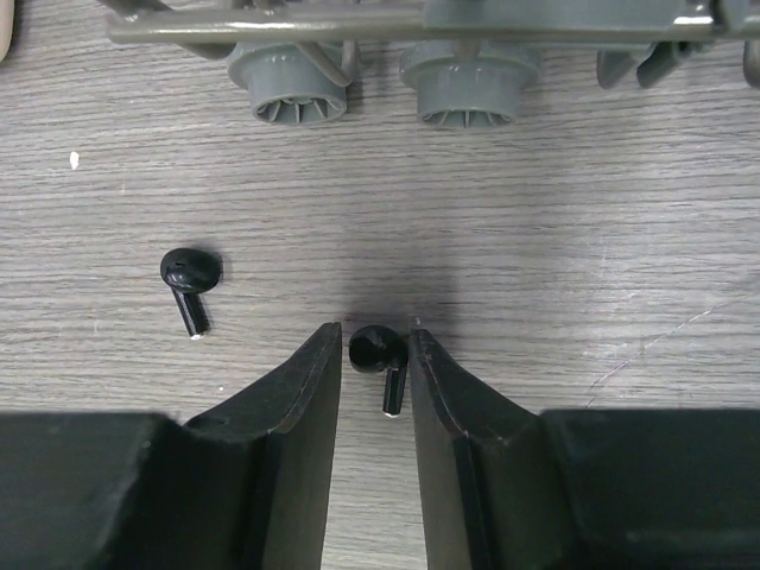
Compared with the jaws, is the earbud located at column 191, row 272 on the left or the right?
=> Left
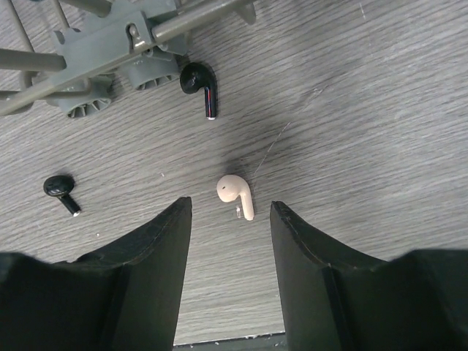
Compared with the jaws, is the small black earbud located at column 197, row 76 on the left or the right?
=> Left
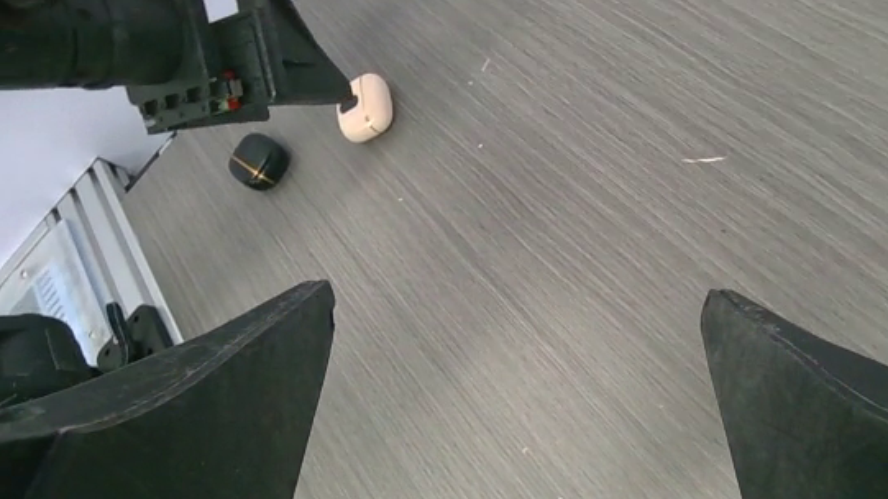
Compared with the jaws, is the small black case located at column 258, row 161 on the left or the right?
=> Left
